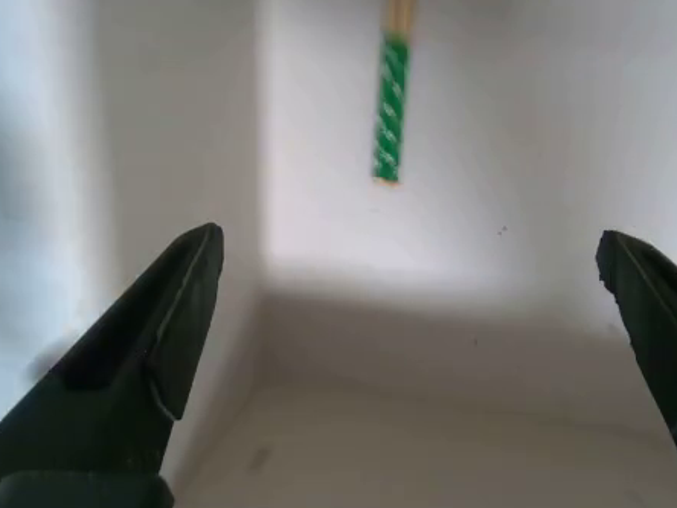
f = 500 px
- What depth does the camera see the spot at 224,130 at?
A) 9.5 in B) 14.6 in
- A
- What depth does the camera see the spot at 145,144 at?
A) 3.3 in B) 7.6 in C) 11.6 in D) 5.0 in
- B
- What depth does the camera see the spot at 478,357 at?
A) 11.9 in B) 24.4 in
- A
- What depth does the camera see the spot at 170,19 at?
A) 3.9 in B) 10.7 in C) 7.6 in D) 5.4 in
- C
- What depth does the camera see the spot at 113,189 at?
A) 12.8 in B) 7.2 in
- B
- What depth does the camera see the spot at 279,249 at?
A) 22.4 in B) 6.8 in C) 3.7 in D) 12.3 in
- D
